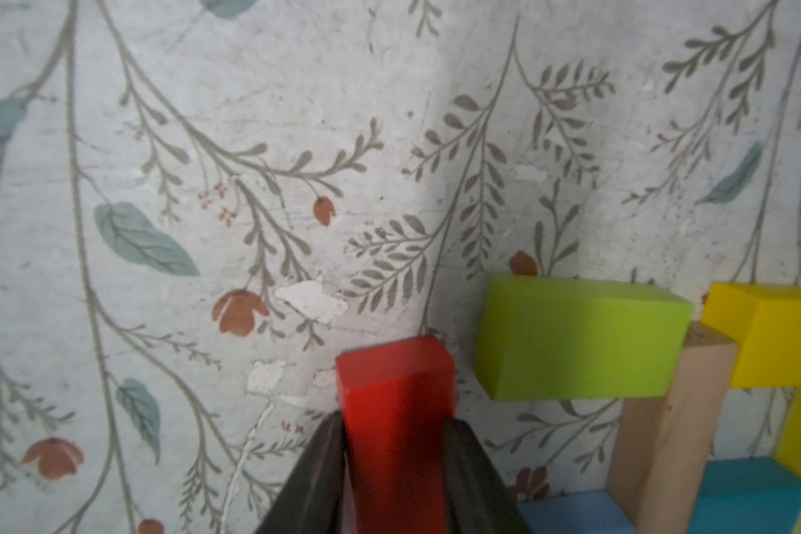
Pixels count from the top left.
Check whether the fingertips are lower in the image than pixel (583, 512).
no
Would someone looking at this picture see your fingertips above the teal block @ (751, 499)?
yes
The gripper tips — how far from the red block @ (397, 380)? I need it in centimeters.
2.1 centimeters
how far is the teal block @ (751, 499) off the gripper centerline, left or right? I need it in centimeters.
13.5 centimeters to the right
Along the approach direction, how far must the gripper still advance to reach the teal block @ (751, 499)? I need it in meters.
0.019 meters
